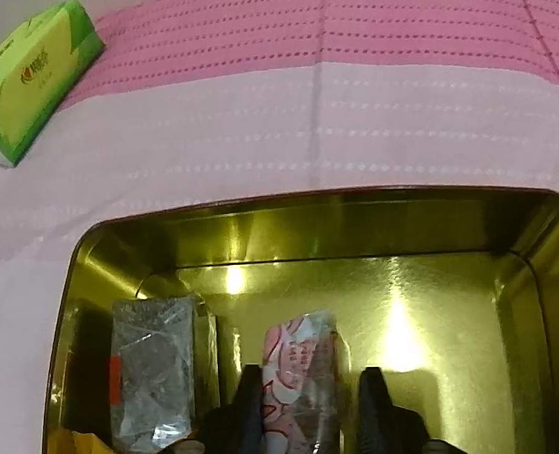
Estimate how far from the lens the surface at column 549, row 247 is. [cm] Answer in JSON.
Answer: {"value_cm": 11.3}
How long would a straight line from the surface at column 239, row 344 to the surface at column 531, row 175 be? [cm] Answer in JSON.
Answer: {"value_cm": 15.4}
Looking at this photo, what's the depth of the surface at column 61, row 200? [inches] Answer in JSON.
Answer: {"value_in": 8.4}
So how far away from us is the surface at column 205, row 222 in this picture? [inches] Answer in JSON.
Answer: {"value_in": 5.0}
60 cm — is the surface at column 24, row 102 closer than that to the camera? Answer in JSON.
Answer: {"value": true}
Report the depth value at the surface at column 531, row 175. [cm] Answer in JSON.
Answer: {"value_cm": 15.5}
